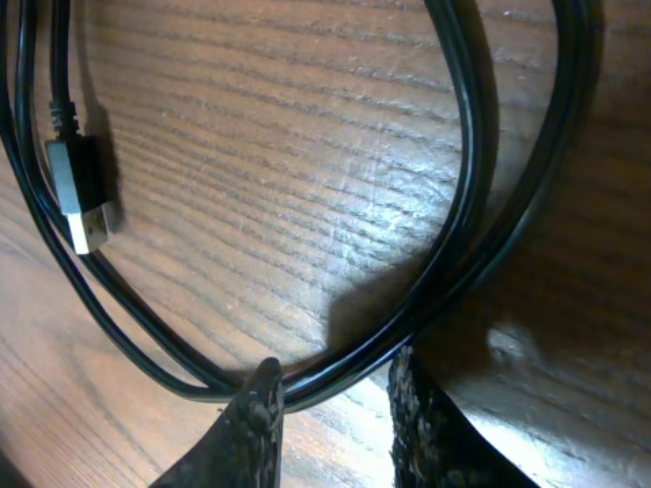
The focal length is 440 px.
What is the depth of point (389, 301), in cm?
9.3
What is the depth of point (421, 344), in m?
0.09
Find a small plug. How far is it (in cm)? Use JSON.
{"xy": [74, 154], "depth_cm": 12.4}
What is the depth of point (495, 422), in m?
0.09
